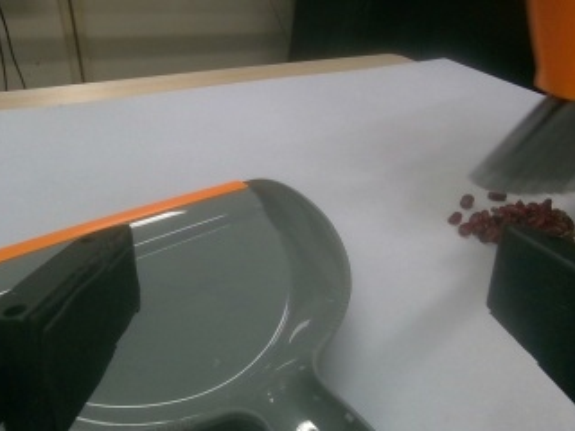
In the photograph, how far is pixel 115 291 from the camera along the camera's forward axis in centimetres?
8.1

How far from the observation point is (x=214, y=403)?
0.155 m

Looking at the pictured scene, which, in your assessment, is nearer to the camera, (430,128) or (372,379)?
(372,379)

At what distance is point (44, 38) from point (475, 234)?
1.377 meters

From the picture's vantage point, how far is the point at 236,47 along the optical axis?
1595 mm

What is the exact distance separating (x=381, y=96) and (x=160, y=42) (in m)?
1.215

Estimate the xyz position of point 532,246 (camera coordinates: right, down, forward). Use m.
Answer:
(0.047, 0.006, 0.076)

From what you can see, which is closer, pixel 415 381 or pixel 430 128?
pixel 415 381

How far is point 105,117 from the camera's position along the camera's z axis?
330mm

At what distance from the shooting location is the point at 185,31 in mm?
1445

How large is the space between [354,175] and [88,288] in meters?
0.263

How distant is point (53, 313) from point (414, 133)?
15.23 inches

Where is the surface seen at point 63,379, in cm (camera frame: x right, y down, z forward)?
(-3.8, 2.8, 6.4)

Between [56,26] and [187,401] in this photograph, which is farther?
[56,26]

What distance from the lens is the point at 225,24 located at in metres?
1.516

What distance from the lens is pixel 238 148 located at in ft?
1.055

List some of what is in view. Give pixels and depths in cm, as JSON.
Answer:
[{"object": "grey bristles", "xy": [565, 149], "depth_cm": 22.2}]

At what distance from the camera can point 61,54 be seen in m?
1.226
